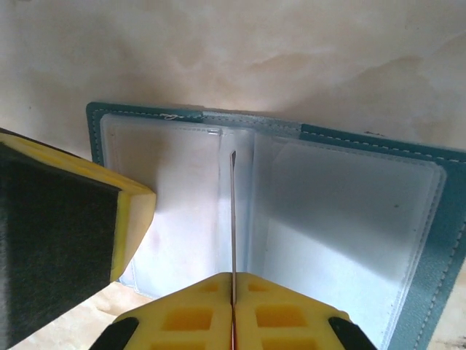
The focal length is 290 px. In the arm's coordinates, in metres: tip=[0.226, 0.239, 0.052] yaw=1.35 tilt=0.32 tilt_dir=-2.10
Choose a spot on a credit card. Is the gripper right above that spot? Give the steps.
Credit card: at (233, 211)
Going straight down, the gripper lands at: (260, 228)
Offset right in the image ≈ -0.012 m
Offset up in the image ≈ 0.009 m
Image right, in the arm's axes = (cos(yaw), sin(yaw)) = (cos(1.35), sin(1.35)) = (0.219, 0.976)
Image up, in the arm's axes = (-sin(yaw), cos(yaw)) = (-0.976, 0.219)
Move = offset right * image right + offset up * image up = -0.012 * (0.219, 0.976) + 0.009 * (-0.976, 0.219) = (-0.011, -0.010) m
New position = tip + move = (0.226, 0.239) + (-0.011, -0.010) = (0.215, 0.229) m
Distance to move = sqrt((-0.011)^2 + (-0.010)^2) = 0.015 m
Lined up (within 0.02 m)? 0.015 < 0.02, so yes
